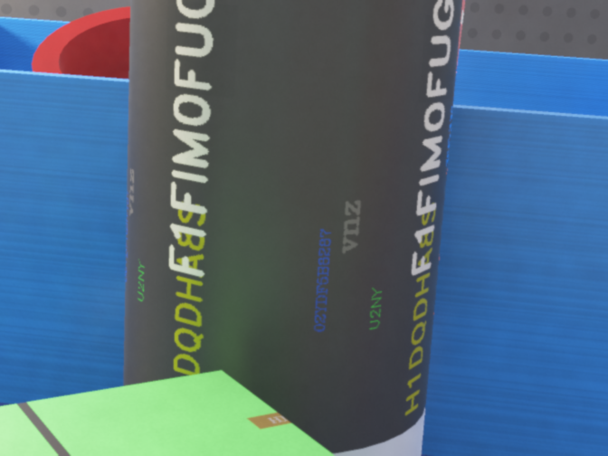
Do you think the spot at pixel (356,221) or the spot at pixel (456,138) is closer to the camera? The spot at pixel (356,221).
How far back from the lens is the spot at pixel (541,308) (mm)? Approx. 352 millimeters.
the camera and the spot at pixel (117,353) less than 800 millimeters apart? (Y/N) Y.
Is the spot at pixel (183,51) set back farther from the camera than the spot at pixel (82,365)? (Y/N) N.
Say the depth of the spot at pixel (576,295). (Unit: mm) Approx. 349 millimeters.
